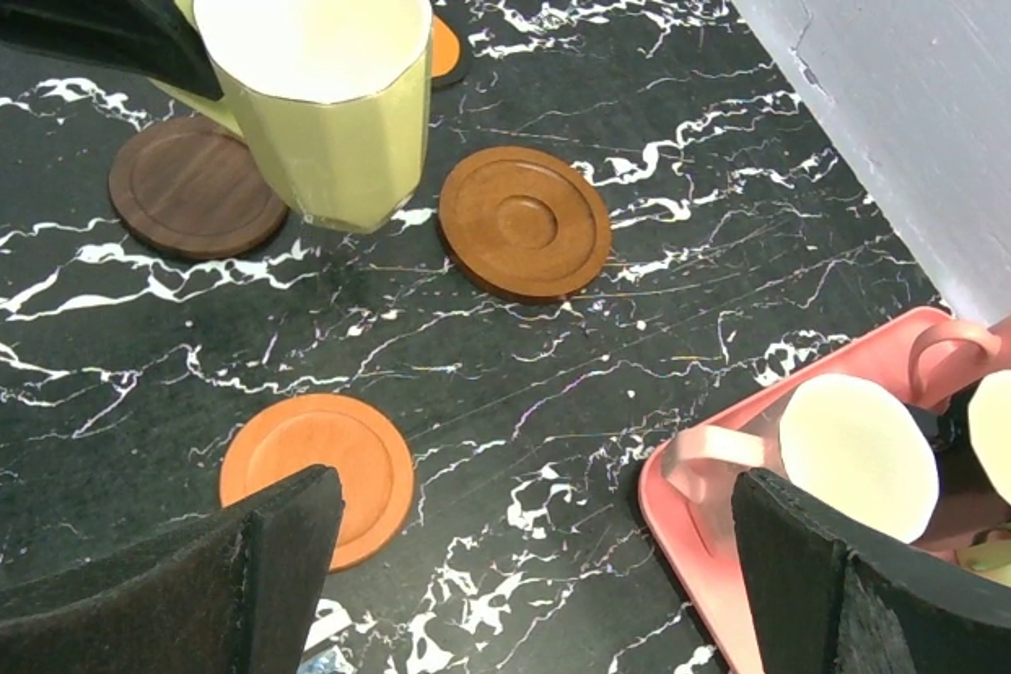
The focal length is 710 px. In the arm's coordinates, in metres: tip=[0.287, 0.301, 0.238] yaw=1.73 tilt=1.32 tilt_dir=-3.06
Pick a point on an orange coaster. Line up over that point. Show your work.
Orange coaster: at (316, 430)
Going straight down, the gripper lands at: (416, 622)
Offset right in the picture ≈ -0.058 m
Offset up in the picture ≈ 0.088 m
Picture right, in the arm's axes = (cos(yaw), sin(yaw)) = (cos(1.73), sin(1.73)) = (-0.159, 0.987)
Picture up, in the arm's axes = (-sin(yaw), cos(yaw)) = (-0.987, -0.159)
Move = offset right × picture right + offset up × picture up = -0.058 × (-0.159, 0.987) + 0.088 × (-0.987, -0.159) = (-0.078, -0.071) m
Target = tip + move = (0.287, 0.301) + (-0.078, -0.071) = (0.209, 0.230) m
Distance to move = √((-0.078)² + (-0.071)²) = 0.105 m
Lined up to begin with (within 0.02 m)? 0.105 ≥ 0.02, so no
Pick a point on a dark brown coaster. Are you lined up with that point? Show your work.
Dark brown coaster: at (196, 204)
Going straight down, the gripper lands at: (416, 622)
Offset right in the picture ≈ -0.137 m
Offset up in the picture ≈ 0.208 m
Picture right, in the arm's axes = (cos(yaw), sin(yaw)) = (cos(1.73), sin(1.73)) = (-0.159, 0.987)
Picture up, in the arm's axes = (-sin(yaw), cos(yaw)) = (-0.987, -0.159)
Move = offset right × picture right + offset up × picture up = -0.137 × (-0.159, 0.987) + 0.208 × (-0.987, -0.159) = (-0.184, -0.168) m
Target = tip + move = (0.287, 0.301) + (-0.184, -0.168) = (0.103, 0.133) m
Distance to move = √((-0.184)² + (-0.168)²) = 0.249 m
Lined up (within 0.02 m)? 0.249 ≥ 0.02, so no
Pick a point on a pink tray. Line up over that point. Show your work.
Pink tray: at (871, 358)
Going straight down, the gripper lands at: (416, 622)
Offset right in the picture ≈ 0.295 m
Offset up in the picture ≈ 0.183 m
Picture right, in the arm's axes = (cos(yaw), sin(yaw)) = (cos(1.73), sin(1.73)) = (-0.159, 0.987)
Picture up, in the arm's axes = (-sin(yaw), cos(yaw)) = (-0.987, -0.159)
Move = offset right × picture right + offset up × picture up = 0.295 × (-0.159, 0.987) + 0.183 × (-0.987, -0.159) = (-0.228, 0.262) m
Target = tip + move = (0.287, 0.301) + (-0.228, 0.262) = (0.059, 0.563) m
Distance to move = √((-0.228)² + 0.262²) = 0.347 m
Lined up to begin with (within 0.02 m)? 0.347 ≥ 0.02, so no
